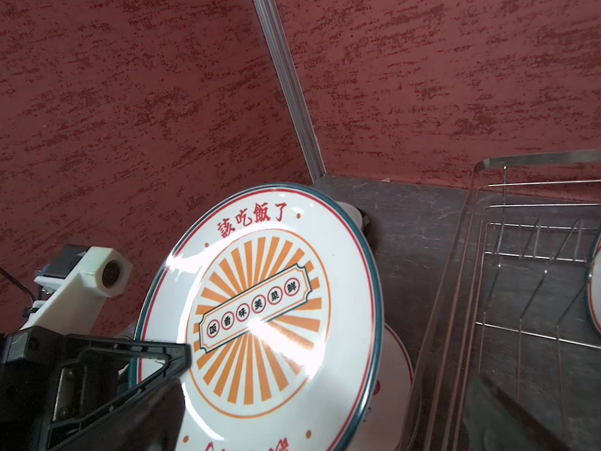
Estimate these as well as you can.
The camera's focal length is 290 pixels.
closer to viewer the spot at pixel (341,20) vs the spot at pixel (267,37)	the spot at pixel (341,20)
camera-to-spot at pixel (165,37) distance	573 mm
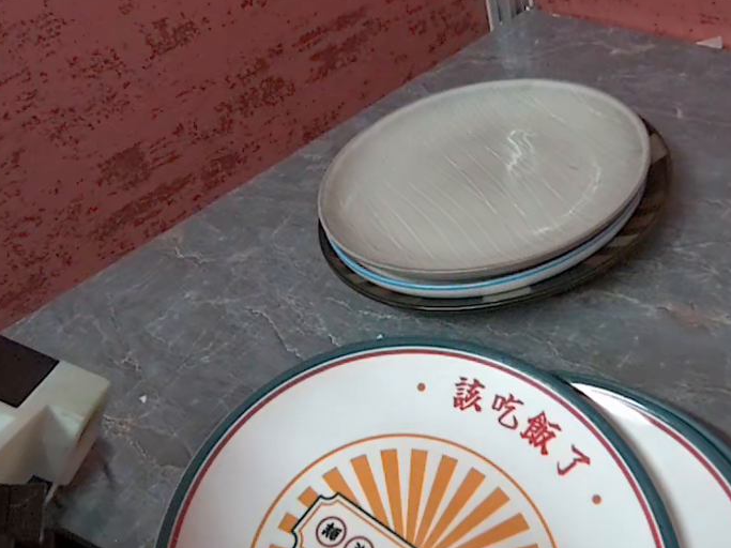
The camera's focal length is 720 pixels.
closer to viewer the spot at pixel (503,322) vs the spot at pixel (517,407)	the spot at pixel (517,407)
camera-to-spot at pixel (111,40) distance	566 mm
